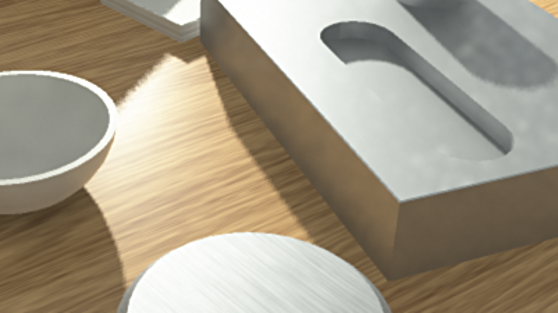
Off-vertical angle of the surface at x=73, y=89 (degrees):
13
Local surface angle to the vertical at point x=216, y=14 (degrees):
0
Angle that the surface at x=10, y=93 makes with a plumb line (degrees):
21
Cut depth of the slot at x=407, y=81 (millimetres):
9
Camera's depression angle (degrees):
34
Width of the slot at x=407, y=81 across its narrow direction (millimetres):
36
